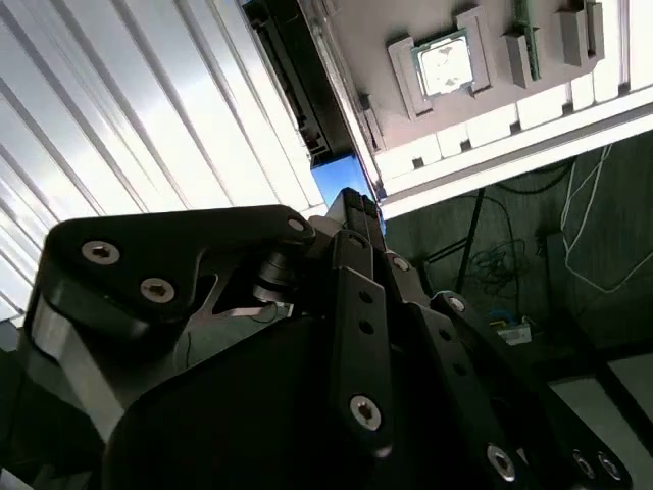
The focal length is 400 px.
<question>Does the camera see pixel (456, 45) at a greater distance than pixel (629, 257)? True or false?</question>
<answer>False.</answer>
<question>What's the camera's distance to pixel (515, 304)?</question>
<answer>1488 mm.</answer>
<question>Taking 200 mm as the threshold, is pixel (251, 356) beyond it from the camera? True or false?</question>
<answer>False.</answer>
<question>How far does the camera sit from pixel (616, 282)?</question>
<answer>1450 mm.</answer>
